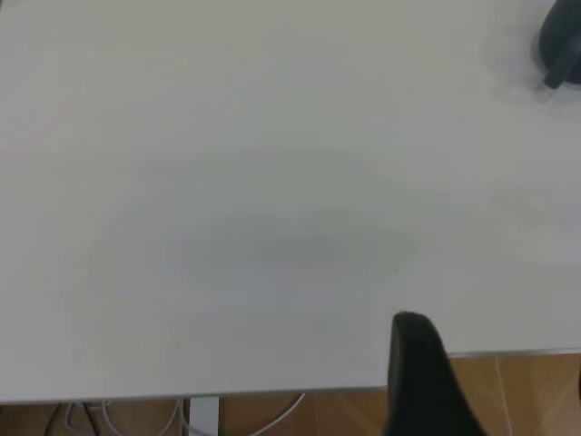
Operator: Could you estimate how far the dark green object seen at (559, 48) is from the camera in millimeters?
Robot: Roughly 521 mm
